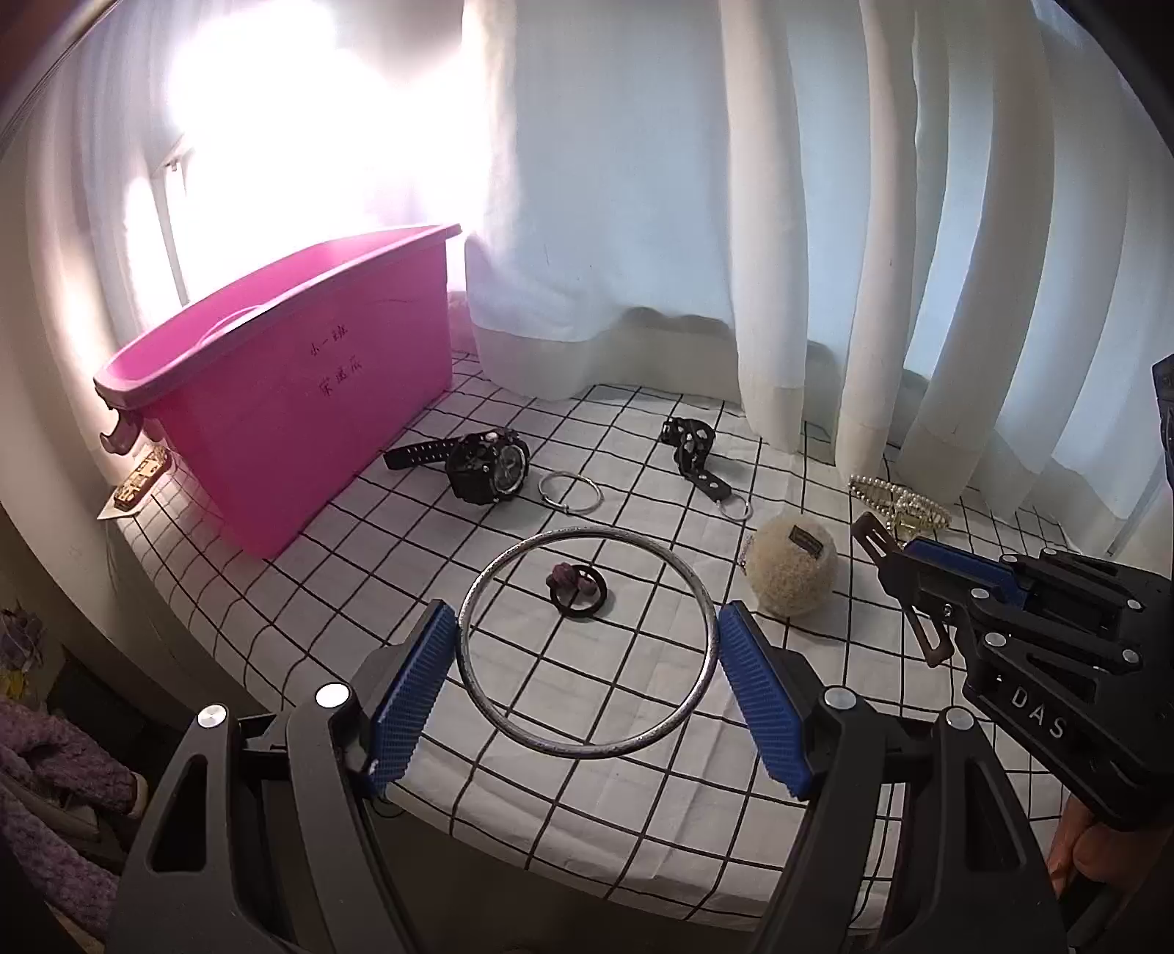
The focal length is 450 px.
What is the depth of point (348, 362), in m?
0.317
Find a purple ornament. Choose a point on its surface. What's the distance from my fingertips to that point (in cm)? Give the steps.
Where the fingertips would meet: at (587, 607), depth: about 13.1 cm
Purple ornament: at (578, 585), depth: about 28.6 cm
Forward = object depth - fingertip depth = 28.6 - 13.1 = 15.5 cm
Right of the fingertips: about -0.6 cm
Down from the fingertips: about 2.7 cm
Total distance = sqrt(forward^2 + right^2 + down^2) = sqrt(15.5^2 + (-0.6)^2 + 2.7^2) = 15.7 cm
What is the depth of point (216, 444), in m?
0.222
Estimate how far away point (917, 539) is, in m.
0.149
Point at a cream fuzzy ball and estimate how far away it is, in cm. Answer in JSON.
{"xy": [793, 566], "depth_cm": 25.5}
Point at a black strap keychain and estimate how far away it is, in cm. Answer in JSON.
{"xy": [694, 453], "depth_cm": 37.4}
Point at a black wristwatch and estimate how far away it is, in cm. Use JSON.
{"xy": [489, 464], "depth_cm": 32.3}
